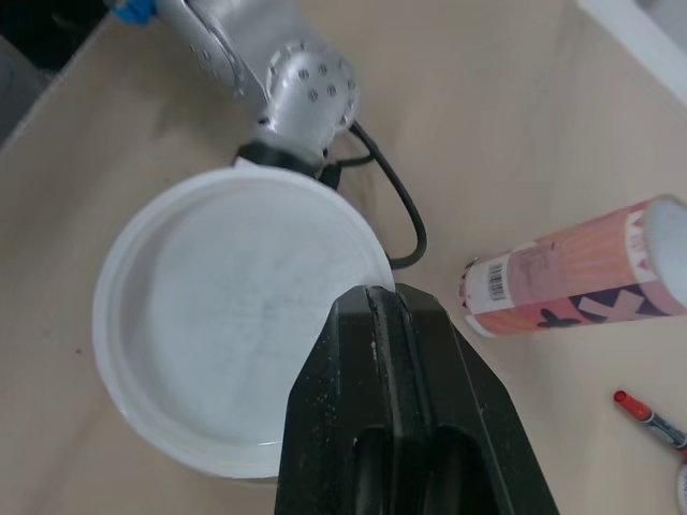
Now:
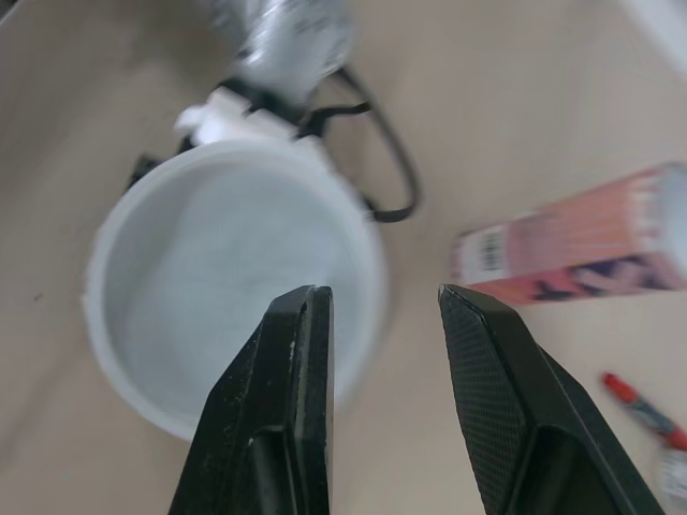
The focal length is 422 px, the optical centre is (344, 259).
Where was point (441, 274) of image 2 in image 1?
[451, 305]
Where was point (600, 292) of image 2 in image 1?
[603, 319]
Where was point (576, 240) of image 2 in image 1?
[577, 271]
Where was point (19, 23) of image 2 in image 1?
[61, 102]
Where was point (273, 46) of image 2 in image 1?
[289, 112]
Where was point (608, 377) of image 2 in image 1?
[620, 395]
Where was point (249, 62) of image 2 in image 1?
[268, 127]
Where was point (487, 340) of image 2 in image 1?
on the gripper
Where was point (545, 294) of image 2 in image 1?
[550, 321]
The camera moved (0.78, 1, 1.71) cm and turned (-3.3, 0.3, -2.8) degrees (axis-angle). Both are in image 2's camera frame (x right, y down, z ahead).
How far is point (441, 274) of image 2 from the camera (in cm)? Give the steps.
Same point in image 1: (451, 305)
Lens distortion: small
Without the rotation = (451, 305) rotated by (3.3, -0.3, 2.8) degrees = (446, 286)
Disparity in y = 286 − 274 = 12 px
Pixels from centre = 286 − 259 = 27 px
Depth = (focal length × move down − pixels from centre × move ahead) ÷ disparity = (422 × 1 − 27 × 1.71) ÷ 12 = (422 − 46.17) ÷ 12 = 375.83 ÷ 12 = 31.3 cm
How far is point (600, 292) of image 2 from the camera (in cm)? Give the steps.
Same point in image 1: (603, 319)
Lens distortion: small
Without the rotation = (603, 319) rotated by (3.3, -0.3, 2.8) degrees = (595, 307)
Disparity in y = 307 − 292 = 15 px
Pixels from centre = 307 − 259 = 48 px
Depth = (focal length × move down − pixels from centre × move ahead) ÷ disparity = (422 × 1 − 48 × 1.71) ÷ 15 = (422 − 82.08) ÷ 15 = 339.92 ÷ 15 = 22.7 cm
